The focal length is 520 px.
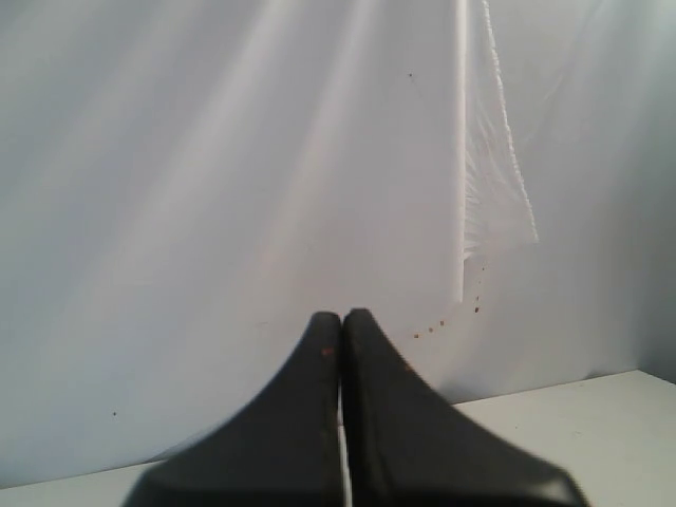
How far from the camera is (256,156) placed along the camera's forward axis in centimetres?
59.8

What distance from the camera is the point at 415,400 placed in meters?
0.08

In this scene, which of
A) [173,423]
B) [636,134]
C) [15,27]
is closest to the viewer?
[15,27]

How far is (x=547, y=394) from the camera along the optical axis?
32.70 inches

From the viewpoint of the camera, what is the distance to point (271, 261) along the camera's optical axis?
0.63 meters

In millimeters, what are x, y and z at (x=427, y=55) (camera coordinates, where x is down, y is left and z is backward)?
(-218, -114, -651)

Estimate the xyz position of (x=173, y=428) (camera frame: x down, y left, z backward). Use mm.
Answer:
(236, 193, -624)

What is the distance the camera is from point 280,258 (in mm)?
637

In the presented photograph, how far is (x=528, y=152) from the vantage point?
29.24 inches

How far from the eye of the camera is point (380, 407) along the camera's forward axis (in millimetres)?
78

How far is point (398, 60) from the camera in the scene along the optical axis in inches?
25.18

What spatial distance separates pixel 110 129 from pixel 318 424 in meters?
0.53

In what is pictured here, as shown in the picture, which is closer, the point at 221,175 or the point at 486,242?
the point at 221,175

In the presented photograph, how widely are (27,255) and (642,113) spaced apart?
0.85 meters

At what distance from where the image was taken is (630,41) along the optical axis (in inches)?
30.25

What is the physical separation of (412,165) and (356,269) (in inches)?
6.09

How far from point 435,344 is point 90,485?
0.47 meters

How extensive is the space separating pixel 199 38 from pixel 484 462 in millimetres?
562

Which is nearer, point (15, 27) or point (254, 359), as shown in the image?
point (15, 27)

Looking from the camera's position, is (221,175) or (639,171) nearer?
(221,175)

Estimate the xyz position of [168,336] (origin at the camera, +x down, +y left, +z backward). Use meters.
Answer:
(0.122, 0.193, -0.601)

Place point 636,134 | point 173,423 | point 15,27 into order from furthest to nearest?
point 636,134
point 173,423
point 15,27

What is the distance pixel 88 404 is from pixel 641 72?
2.865 feet
